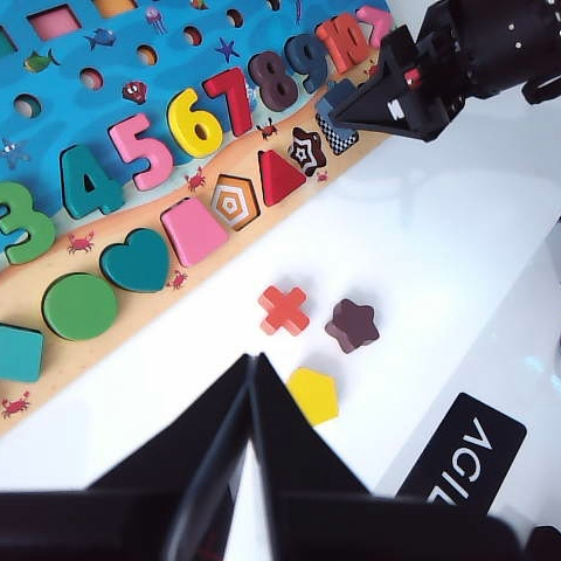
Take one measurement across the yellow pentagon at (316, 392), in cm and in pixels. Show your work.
Actual span ~ 3.3 cm
Edges: (301, 367), (332, 418)
Span in pixels = sqrt((332 - 301)**2 + (418 - 367)**2) = 60 px
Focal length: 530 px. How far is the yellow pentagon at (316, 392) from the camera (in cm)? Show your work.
Distance = focal length * actual span / span in pixels = 530 * 3.3 / 60 = 29.1 cm
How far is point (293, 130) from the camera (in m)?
0.353
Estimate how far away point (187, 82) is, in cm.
30.8
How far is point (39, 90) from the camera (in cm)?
26.0
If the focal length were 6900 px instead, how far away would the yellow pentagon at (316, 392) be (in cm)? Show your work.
Distance = focal length * actual span / span in pixels = 6900 * 3.3 / 60 = 379.5 cm
